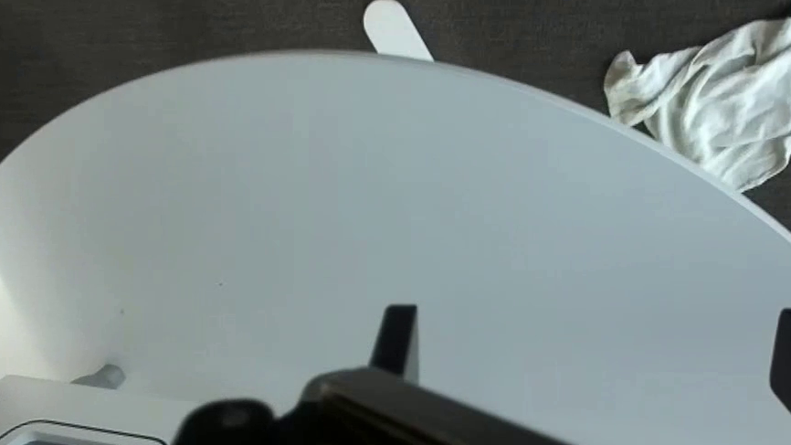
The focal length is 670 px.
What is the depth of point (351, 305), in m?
0.52
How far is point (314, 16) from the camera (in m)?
1.22
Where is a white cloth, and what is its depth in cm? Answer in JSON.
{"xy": [714, 97], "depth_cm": 110.5}
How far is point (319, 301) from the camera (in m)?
0.53
